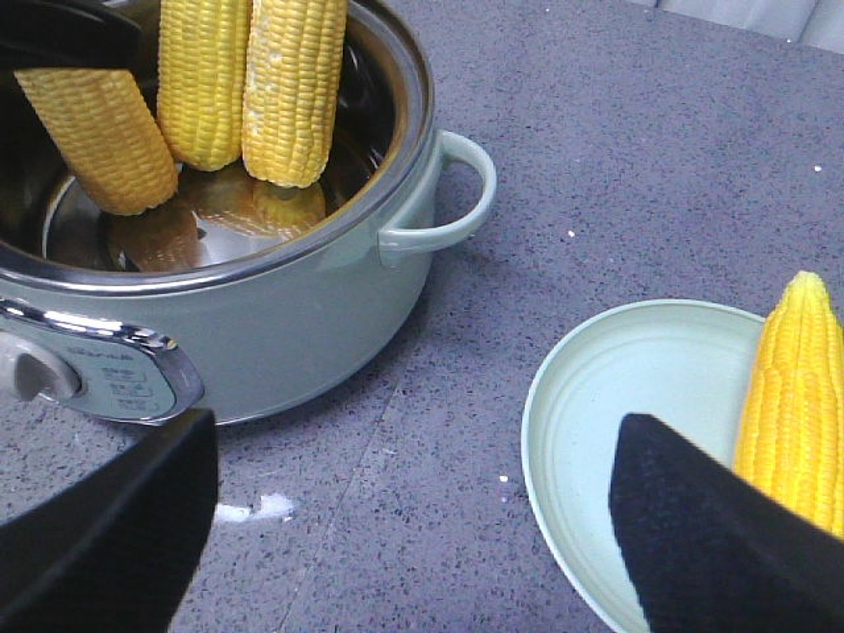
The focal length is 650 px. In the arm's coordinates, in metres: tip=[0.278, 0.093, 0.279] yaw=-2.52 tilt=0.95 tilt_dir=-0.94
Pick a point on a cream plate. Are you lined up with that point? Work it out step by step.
Cream plate: at (673, 359)
Where the gripper would land, going straight down: (412, 620)
Error right in the picture ≈ 0.146 m
Error up in the picture ≈ 0.135 m
Picture right, in the arm's axes = (cos(yaw), sin(yaw)) = (cos(-2.52), sin(-2.52)) = (-0.813, -0.582)
Picture up, in the arm's axes = (-sin(yaw), cos(yaw)) = (0.582, -0.813)
Move = error right × picture right + error up × picture up = 0.146 × (-0.813, -0.582) + 0.135 × (0.582, -0.813) = (-0.040, -0.195) m
Goal = tip + move = (0.278, 0.093) + (-0.040, -0.195) = (0.238, -0.102) m
Length of the move = √((-0.040)² + (-0.195)²) = 0.199 m
Lined up (within 0.02 m)? 0.199 ≥ 0.02, so no
